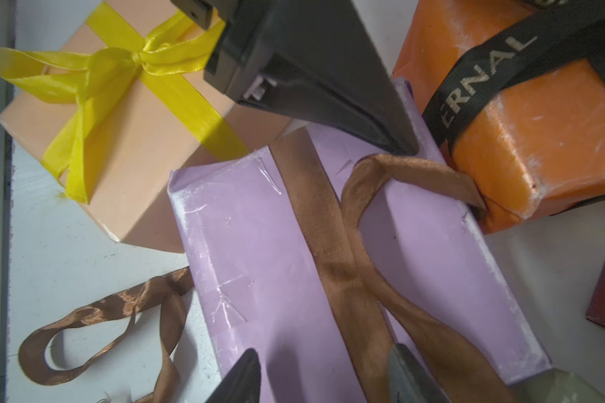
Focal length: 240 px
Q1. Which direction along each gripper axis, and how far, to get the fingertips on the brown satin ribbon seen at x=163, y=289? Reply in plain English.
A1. In the end effector's own frame, reaching the brown satin ribbon seen at x=163, y=289 takes a move of 110 mm to the left, 41 mm down and 82 mm forward.

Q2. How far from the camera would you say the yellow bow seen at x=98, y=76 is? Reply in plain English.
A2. The camera sees the yellow bow seen at x=98, y=76 at a depth of 144 mm.

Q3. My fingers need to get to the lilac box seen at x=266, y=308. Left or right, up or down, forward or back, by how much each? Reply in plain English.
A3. My fingers reach the lilac box seen at x=266, y=308 once I move 16 mm to the left, 11 mm up and 13 mm forward.

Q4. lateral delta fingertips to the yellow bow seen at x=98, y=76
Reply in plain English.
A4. For the fingers to line up with the yellow bow seen at x=98, y=76, the hand should shift 123 mm to the left.

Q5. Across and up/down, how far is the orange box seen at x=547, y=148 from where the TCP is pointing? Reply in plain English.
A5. The horizontal and vertical correction to target the orange box seen at x=547, y=148 is 105 mm to the right and 67 mm up.

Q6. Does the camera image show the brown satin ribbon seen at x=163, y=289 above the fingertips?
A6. Yes.

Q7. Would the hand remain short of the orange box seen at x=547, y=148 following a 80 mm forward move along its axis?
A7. no

